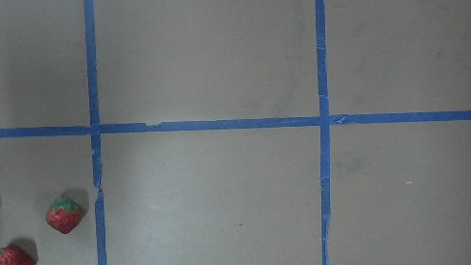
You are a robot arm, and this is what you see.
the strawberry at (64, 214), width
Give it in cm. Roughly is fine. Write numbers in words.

Three centimetres

